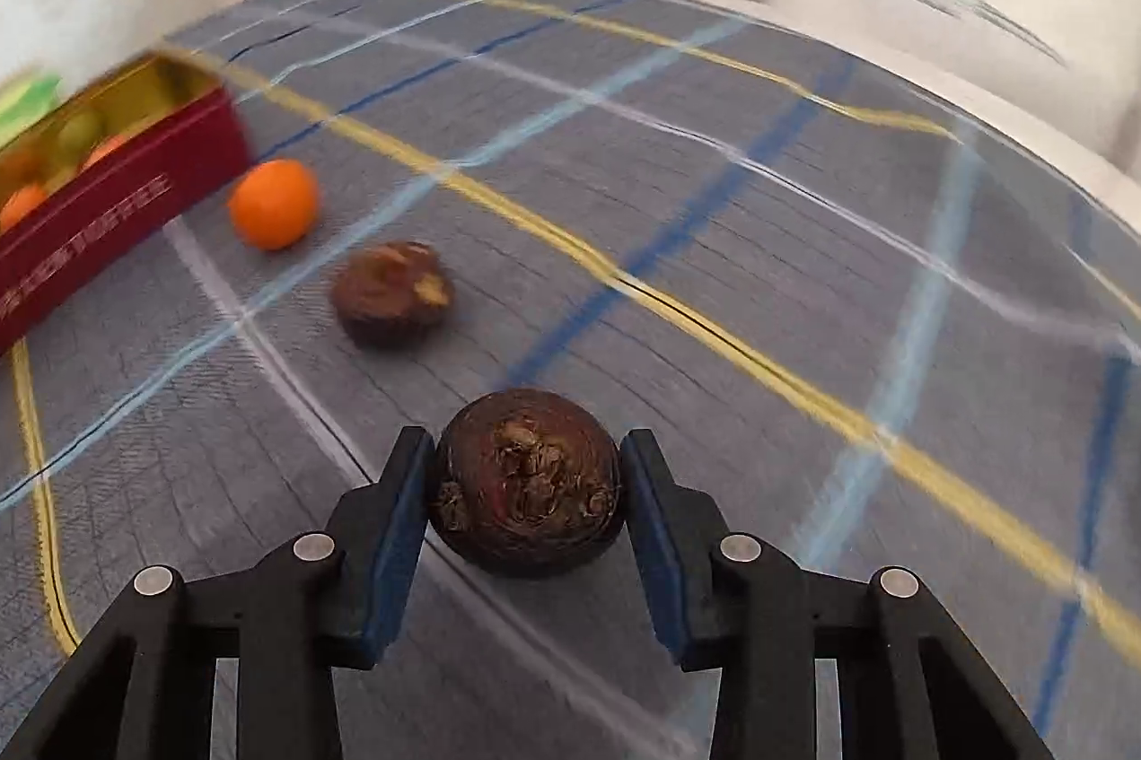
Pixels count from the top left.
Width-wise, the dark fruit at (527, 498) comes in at 3.8 centimetres.
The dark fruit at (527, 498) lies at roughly 10.2 centimetres from the camera.
